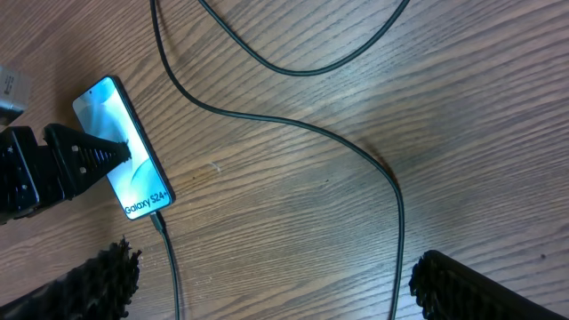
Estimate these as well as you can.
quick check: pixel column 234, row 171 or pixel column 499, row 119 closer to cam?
pixel column 499, row 119

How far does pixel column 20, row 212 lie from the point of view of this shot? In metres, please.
0.240

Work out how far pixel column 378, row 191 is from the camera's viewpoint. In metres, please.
0.259

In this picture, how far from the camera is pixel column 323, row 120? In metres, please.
0.260

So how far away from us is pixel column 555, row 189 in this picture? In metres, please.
0.219

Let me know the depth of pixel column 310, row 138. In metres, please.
0.267

